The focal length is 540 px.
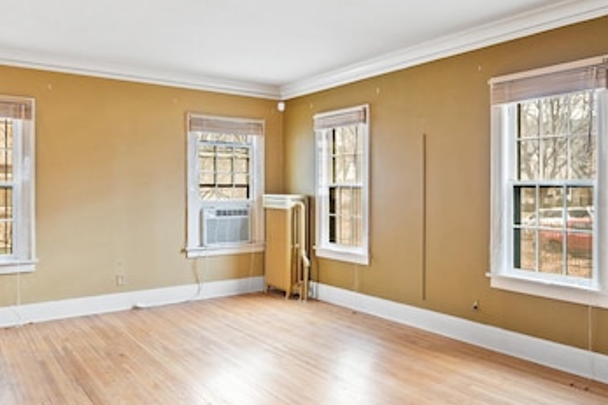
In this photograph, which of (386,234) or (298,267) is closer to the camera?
(386,234)

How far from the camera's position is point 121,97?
6059 mm

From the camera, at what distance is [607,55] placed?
341 cm

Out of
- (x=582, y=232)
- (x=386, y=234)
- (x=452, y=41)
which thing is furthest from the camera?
(x=386, y=234)

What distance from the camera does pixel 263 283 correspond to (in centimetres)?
700

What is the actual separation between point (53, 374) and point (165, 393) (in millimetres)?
986

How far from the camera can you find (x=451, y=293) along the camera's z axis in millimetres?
4680

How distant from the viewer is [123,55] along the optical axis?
18.3ft

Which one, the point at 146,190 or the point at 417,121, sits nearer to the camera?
the point at 417,121

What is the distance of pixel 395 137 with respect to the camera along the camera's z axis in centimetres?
527

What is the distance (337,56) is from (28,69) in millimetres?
2963

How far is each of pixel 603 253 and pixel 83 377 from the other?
366 centimetres

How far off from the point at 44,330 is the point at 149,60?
2.76 m

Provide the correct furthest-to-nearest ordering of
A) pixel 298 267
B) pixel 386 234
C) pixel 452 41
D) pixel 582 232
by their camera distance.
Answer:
pixel 298 267
pixel 386 234
pixel 452 41
pixel 582 232

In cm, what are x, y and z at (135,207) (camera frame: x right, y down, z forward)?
(-178, 6, 617)

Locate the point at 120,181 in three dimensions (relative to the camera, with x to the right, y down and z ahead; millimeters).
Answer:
(-1913, -225, 6080)

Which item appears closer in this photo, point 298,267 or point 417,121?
point 417,121

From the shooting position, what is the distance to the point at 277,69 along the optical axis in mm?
5999

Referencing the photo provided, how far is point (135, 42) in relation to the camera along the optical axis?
511 centimetres

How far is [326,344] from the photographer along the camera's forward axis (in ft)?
15.1

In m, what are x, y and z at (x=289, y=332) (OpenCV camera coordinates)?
(-0.11, 1.18, 5.03)

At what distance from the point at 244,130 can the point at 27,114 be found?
7.47 ft

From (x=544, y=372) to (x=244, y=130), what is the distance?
4464 mm
